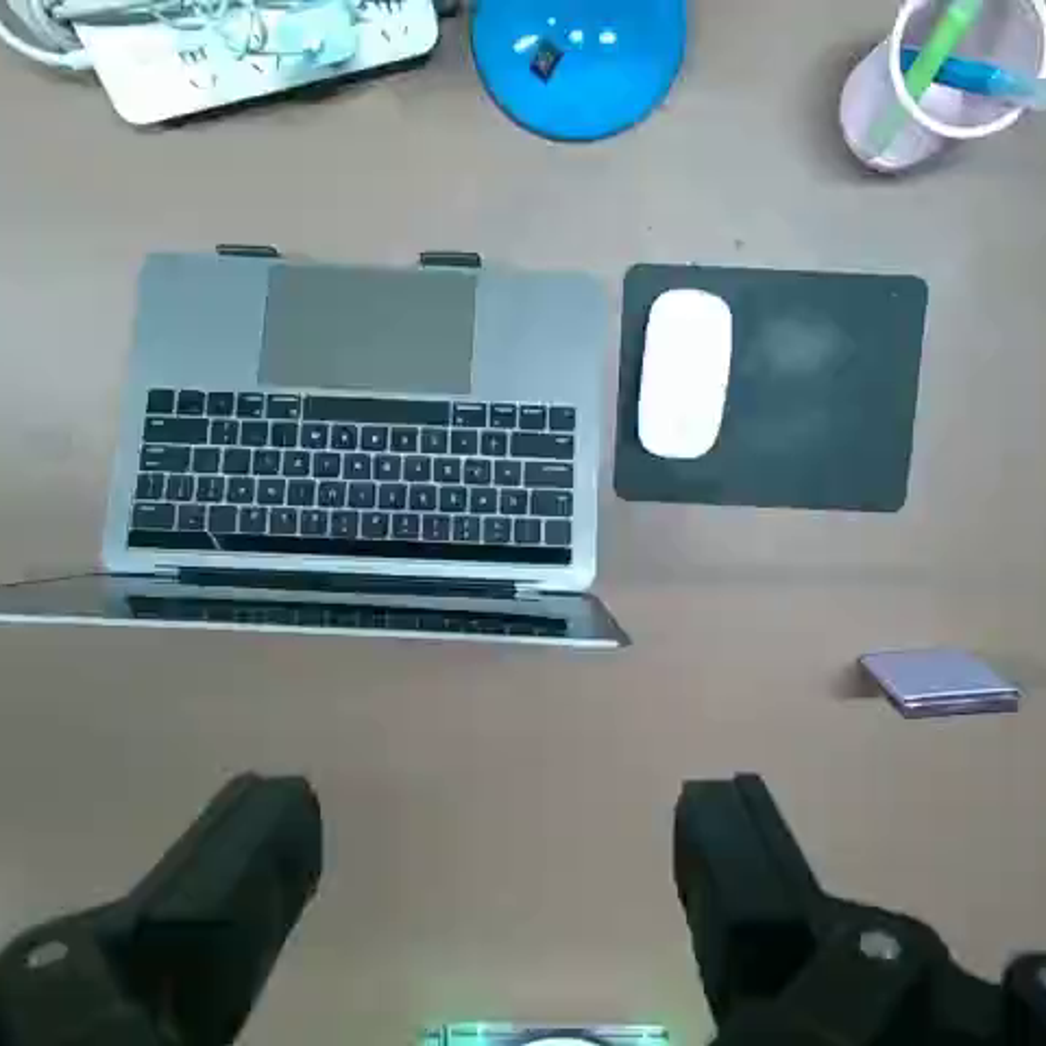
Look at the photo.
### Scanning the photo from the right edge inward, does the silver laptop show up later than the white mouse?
yes

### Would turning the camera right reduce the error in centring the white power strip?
no

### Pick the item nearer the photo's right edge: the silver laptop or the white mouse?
the white mouse

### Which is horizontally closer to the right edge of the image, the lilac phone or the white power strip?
the lilac phone

